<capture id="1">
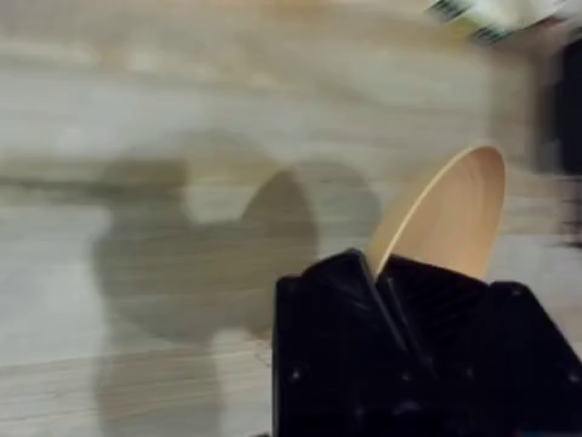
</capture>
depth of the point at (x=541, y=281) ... 0.55 m.
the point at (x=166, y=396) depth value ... 0.36 m.
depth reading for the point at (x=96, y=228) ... 0.34 m.
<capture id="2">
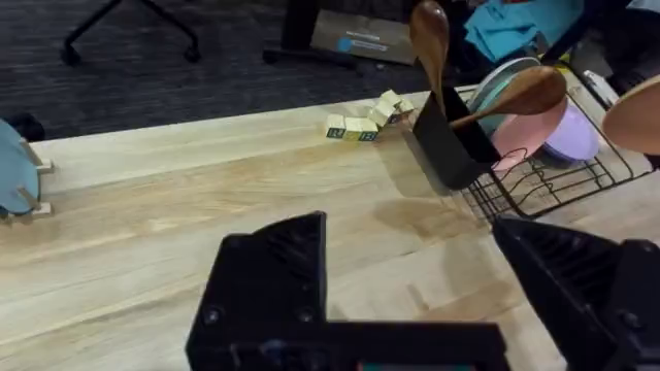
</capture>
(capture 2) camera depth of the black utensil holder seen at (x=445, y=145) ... 0.61 m.
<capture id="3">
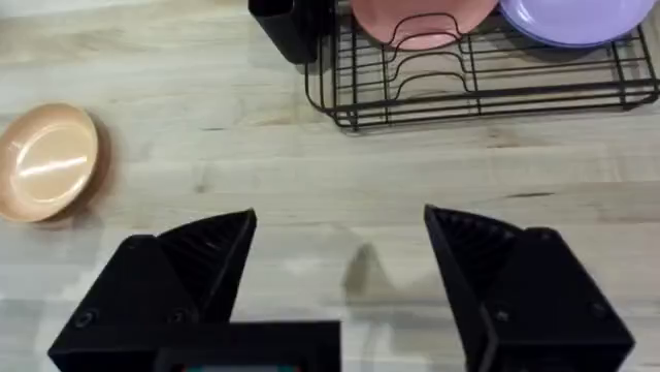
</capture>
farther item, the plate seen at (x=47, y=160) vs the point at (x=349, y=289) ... The plate seen at (x=47, y=160).
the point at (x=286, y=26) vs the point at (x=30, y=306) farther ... The point at (x=30, y=306).
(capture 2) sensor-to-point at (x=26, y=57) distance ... 1.59 m.
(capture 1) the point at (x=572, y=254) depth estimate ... 0.58 m.
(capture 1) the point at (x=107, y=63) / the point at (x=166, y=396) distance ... 0.28 m.
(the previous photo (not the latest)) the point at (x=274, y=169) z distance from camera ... 0.62 m.
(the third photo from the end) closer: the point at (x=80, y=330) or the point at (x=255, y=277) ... The point at (x=80, y=330).
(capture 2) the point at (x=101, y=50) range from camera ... 1.71 m.
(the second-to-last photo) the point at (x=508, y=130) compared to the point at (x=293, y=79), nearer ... The point at (x=508, y=130).
